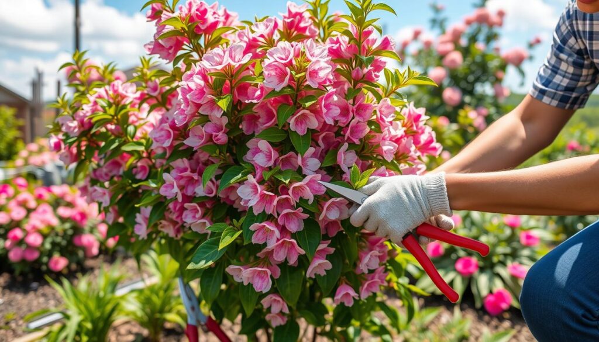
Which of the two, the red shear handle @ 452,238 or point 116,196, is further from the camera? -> Point 116,196 lies farther out.
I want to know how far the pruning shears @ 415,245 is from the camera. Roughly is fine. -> Estimated at 33 inches.
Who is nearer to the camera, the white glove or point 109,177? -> The white glove.
